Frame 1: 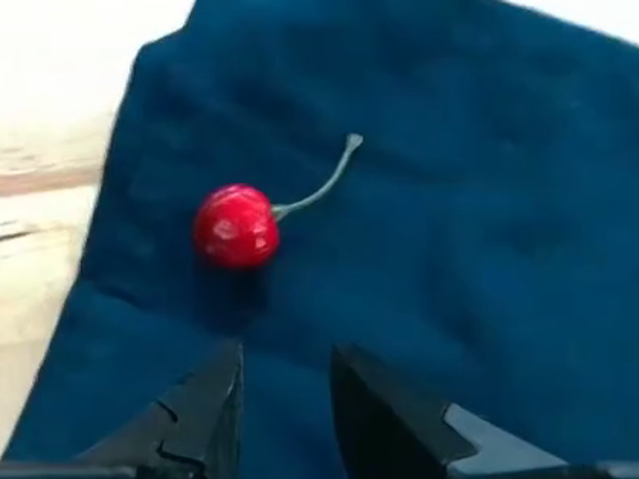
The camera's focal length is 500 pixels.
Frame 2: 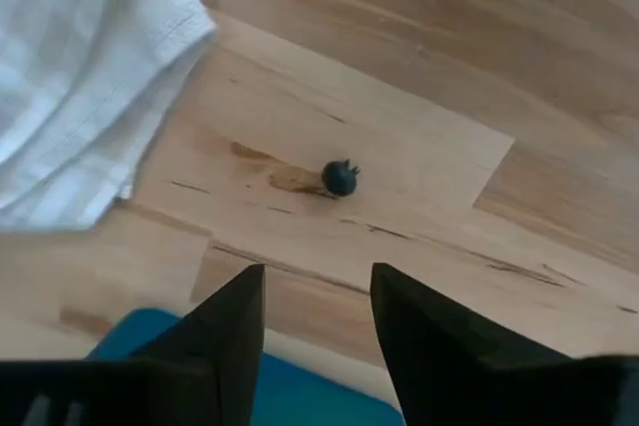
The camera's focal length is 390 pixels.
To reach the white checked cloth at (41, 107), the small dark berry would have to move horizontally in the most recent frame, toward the left.
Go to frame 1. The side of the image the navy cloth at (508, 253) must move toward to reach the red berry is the left.
